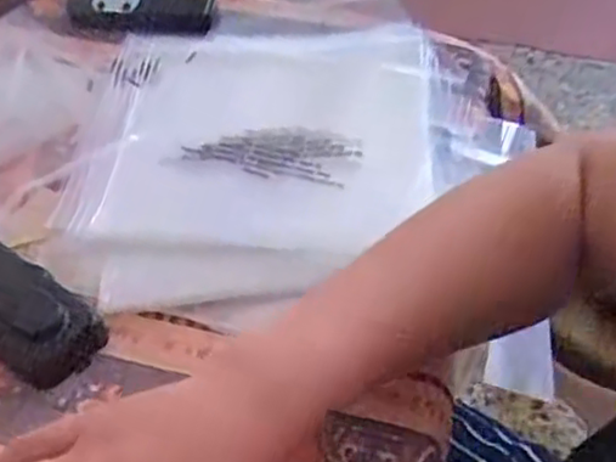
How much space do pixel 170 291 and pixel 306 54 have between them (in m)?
0.228

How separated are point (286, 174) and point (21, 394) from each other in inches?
7.82

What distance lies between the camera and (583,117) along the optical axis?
5.328ft

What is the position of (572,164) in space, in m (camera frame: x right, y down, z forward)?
(0.125, -0.031, 0.370)

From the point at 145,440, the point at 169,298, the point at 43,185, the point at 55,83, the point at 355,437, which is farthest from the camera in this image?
the point at 55,83

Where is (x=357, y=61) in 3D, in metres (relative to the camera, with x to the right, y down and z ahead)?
(0.035, -0.120, 0.561)

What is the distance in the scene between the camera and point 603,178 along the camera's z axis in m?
0.370

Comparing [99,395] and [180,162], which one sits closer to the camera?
[99,395]

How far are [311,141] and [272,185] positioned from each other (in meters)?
0.043

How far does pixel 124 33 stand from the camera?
588 mm

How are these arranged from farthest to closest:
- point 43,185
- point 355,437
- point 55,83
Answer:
point 55,83
point 43,185
point 355,437

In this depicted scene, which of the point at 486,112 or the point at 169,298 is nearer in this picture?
the point at 169,298

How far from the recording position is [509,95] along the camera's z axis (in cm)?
60.4

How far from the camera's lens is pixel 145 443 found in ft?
1.046

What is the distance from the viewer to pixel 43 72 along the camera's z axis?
556 mm

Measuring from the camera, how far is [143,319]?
436mm

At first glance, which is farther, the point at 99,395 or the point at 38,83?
the point at 38,83

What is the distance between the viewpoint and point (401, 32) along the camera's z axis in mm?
575

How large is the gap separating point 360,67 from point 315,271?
0.188 meters

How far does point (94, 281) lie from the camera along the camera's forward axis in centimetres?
45.4

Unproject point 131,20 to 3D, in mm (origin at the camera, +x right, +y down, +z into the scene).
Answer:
(-131, -156, 587)

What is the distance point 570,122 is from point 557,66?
117 millimetres
